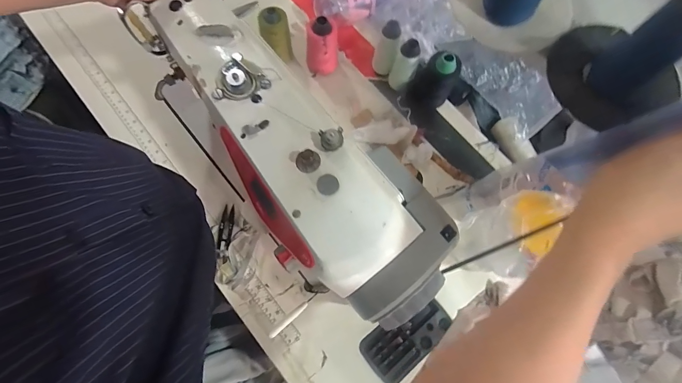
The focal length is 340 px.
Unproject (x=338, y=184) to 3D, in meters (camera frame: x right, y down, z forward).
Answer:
(-0.003, -0.008, 0.370)

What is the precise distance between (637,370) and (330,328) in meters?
0.44

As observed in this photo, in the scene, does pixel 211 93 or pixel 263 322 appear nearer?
pixel 211 93

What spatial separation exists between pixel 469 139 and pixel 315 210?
1.309 feet

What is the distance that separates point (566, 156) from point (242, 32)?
0.39 m

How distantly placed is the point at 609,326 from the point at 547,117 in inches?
14.01

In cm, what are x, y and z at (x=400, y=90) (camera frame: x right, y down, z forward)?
(11.2, -19.1, 64.5)

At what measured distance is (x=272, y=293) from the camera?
1.799ft

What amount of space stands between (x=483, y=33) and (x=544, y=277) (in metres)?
0.27

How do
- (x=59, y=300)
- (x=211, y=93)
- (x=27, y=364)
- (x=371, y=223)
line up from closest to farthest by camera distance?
1. (x=27, y=364)
2. (x=59, y=300)
3. (x=371, y=223)
4. (x=211, y=93)

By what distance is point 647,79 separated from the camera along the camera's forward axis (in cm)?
30.6

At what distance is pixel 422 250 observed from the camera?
1.217 feet

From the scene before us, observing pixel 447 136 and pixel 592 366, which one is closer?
pixel 592 366

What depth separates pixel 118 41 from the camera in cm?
65.3

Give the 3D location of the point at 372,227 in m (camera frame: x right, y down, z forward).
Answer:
(0.033, 0.038, 0.360)

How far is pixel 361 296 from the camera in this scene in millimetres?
367

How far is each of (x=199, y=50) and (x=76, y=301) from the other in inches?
12.48

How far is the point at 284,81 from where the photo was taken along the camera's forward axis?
412mm

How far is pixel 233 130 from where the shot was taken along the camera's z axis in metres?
0.39

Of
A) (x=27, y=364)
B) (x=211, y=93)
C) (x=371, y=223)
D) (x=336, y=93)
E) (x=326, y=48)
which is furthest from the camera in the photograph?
(x=336, y=93)

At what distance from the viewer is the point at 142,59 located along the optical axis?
65.8cm

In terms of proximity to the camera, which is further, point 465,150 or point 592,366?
point 465,150

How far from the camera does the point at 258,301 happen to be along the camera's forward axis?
0.54m
